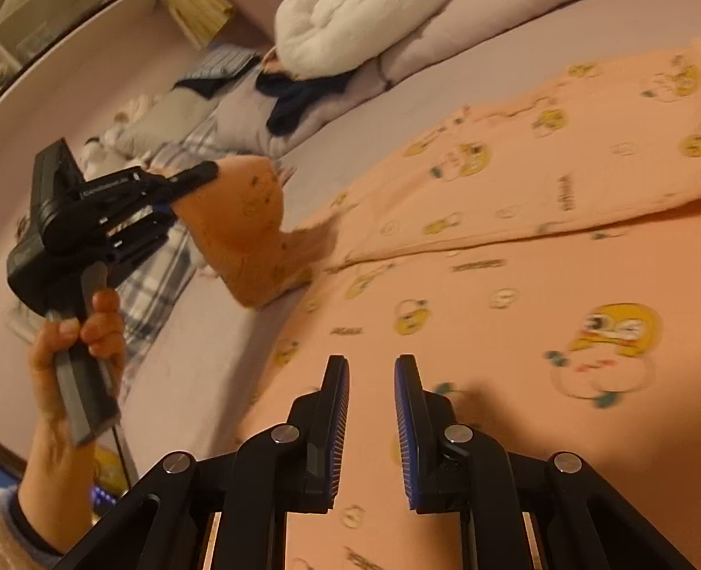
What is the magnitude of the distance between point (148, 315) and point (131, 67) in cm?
100.8

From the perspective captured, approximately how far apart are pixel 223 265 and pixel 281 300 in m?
0.065

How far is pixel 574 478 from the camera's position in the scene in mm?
56

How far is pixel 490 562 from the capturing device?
0.042 m

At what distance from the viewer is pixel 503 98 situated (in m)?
0.262

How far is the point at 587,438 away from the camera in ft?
0.311

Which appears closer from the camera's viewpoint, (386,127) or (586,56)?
(586,56)

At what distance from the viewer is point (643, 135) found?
0.128 metres

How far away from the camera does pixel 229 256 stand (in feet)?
1.002

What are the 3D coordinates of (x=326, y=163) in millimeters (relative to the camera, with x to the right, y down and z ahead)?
(-37, -177, 498)

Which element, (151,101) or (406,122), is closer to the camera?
(406,122)

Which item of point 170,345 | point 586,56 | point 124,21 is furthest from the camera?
point 124,21

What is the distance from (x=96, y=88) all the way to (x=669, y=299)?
4.939ft

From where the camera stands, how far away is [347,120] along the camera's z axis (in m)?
0.568

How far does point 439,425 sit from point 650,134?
0.182m

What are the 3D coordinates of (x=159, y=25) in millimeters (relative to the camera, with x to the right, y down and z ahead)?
(-790, -1015, 985)

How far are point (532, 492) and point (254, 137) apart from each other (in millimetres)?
807

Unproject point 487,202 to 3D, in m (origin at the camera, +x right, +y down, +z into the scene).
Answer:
(0.082, -0.049, 0.198)

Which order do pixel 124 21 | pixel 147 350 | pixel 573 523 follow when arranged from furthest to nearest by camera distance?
pixel 124 21
pixel 147 350
pixel 573 523

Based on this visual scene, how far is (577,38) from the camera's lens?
22.5 cm

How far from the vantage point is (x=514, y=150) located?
20.6 cm

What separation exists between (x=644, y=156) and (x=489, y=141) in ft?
0.418

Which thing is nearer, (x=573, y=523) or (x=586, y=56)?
(x=573, y=523)
